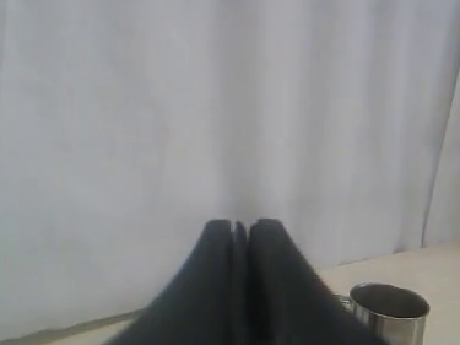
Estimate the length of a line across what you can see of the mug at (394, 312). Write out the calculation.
True size ≈ 8.6 cm
Opposite edges: (357, 285), (423, 333)
Size in the image = sqrt((423 - 357)^2 + (333 - 285)^2) = 82 px
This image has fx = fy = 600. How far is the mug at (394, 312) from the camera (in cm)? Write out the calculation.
Distance = focal length * true size / size in the image = 600 * 8.6 / 82 = 62.9 cm
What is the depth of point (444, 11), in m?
0.965
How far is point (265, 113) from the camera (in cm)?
80.4
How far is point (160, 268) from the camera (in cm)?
75.0
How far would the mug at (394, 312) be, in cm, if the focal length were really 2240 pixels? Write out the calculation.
Distance = focal length * true size / size in the image = 2240 * 8.6 / 82 = 234.9 cm
